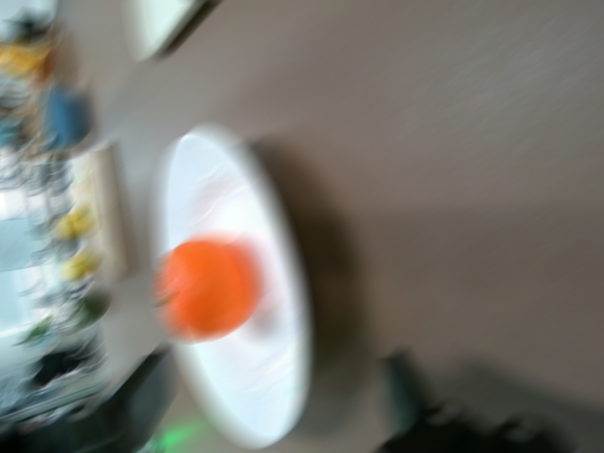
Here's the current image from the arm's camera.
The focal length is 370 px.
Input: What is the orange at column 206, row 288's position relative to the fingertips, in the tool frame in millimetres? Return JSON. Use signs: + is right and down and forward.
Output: {"right_mm": -52, "down_mm": -12, "forward_mm": 76}
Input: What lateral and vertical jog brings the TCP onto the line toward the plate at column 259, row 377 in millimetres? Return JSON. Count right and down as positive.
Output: {"right_mm": -20, "down_mm": 56}
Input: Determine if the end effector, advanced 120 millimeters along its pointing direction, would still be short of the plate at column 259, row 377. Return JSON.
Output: {"result": false}
